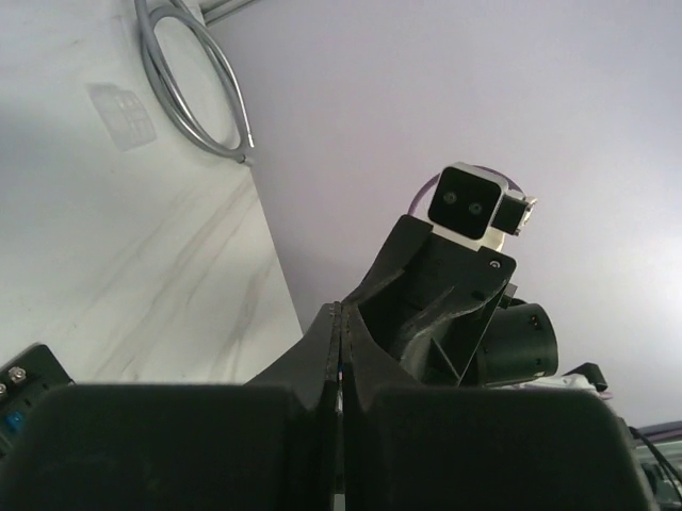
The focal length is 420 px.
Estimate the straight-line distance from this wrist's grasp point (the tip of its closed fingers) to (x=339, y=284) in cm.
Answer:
63.9

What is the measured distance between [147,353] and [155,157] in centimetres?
24.1

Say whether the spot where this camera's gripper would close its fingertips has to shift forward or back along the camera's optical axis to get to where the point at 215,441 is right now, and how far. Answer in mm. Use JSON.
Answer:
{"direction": "back", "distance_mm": 109}

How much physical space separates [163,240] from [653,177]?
2.439 ft

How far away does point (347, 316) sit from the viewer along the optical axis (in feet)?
0.415

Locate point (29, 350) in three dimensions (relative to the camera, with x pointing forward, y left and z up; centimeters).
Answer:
(29.5, 22.3, -6.7)

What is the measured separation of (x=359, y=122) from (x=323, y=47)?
5.89 inches

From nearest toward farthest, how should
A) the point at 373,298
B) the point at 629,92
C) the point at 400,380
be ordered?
the point at 400,380
the point at 373,298
the point at 629,92

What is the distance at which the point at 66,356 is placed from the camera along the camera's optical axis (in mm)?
323

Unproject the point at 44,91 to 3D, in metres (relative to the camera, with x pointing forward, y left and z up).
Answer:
(0.373, 0.268, 0.151)

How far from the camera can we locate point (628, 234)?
2.286 feet

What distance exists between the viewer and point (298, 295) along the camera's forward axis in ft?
2.633

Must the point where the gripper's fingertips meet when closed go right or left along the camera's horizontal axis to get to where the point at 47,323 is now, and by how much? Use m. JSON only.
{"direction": "left", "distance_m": 0.219}

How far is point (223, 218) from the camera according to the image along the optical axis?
2.041 ft

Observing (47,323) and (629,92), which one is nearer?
(47,323)

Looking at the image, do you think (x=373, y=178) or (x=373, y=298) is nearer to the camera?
(x=373, y=298)

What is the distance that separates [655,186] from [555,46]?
28.0cm

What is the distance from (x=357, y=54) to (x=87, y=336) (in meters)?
0.619

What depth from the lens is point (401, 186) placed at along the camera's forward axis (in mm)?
747

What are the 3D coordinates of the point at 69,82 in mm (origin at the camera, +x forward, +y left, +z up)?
(405, 266, 172)

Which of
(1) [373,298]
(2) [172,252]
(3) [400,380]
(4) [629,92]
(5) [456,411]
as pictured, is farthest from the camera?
(4) [629,92]

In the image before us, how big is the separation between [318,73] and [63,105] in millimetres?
462

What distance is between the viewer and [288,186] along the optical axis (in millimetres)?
781

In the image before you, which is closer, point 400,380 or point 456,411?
point 456,411

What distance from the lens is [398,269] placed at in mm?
223

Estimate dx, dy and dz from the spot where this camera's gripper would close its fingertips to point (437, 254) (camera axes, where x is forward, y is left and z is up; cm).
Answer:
(10.1, -6.4, 1.9)

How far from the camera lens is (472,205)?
10.74 inches
